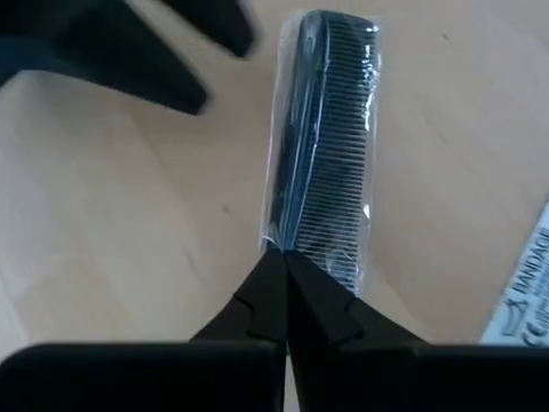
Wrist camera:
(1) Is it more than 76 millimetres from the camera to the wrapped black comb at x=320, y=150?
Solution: yes
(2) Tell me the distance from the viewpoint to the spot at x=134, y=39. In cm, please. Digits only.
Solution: 12.6
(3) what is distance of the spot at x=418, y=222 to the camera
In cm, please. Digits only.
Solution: 13.5
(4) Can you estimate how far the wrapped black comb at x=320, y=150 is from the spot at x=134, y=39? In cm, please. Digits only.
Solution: 7.6
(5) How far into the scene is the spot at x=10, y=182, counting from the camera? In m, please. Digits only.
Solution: 0.169
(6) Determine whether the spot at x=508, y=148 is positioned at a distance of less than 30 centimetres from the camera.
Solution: yes
